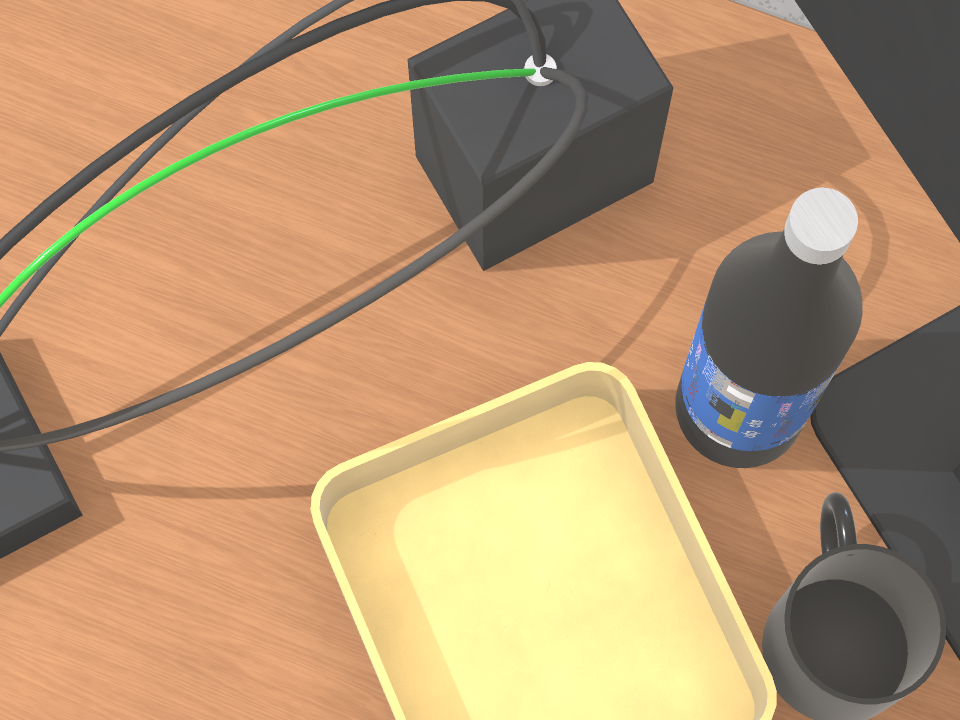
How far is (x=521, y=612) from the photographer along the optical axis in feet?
3.690

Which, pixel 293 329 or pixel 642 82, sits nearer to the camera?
pixel 642 82

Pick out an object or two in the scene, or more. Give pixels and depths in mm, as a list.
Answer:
- mug (853, 626): 1121 mm

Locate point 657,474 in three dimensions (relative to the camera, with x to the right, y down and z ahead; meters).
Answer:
(0.100, 0.064, 1.120)

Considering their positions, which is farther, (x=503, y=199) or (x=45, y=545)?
(x=45, y=545)

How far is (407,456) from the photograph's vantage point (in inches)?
44.23

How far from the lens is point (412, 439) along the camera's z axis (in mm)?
1101

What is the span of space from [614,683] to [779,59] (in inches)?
15.75

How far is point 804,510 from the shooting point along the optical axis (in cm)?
114.5

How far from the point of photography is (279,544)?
1140 millimetres

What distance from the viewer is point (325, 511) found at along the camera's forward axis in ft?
3.692

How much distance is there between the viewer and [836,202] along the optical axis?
0.878 metres

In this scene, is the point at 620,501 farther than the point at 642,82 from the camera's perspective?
Yes

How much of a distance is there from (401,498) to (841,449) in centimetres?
25.5

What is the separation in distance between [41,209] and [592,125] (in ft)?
0.961

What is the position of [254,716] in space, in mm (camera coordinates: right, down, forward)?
(-126, 199, 1111)

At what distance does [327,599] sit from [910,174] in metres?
0.434

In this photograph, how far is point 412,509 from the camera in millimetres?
1143
